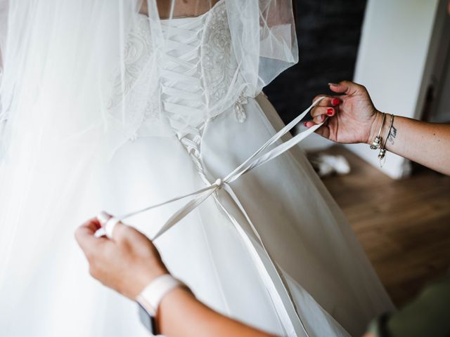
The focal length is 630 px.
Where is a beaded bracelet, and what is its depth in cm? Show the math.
Pixel: (378, 137)
Edges: (374, 149), (385, 114)
Size in the image = √((385 − 374)² + (149 − 114)²) = 37 px
Actual size ≈ 6.5 cm
Depth = focal length × actual size ÷ size in the image = 630 × 6.5 ÷ 37 = 110.7 cm
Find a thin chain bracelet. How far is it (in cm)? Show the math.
Pixel: (384, 145)
Edges: (380, 166), (392, 114)
Size in the image = √((392 − 380)² + (166 − 114)²) = 53 px
Actual size ≈ 9.5 cm
Depth = focal length × actual size ÷ size in the image = 630 × 9.5 ÷ 53 = 112.9 cm
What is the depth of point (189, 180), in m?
0.976
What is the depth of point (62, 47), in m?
0.872
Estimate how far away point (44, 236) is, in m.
0.945
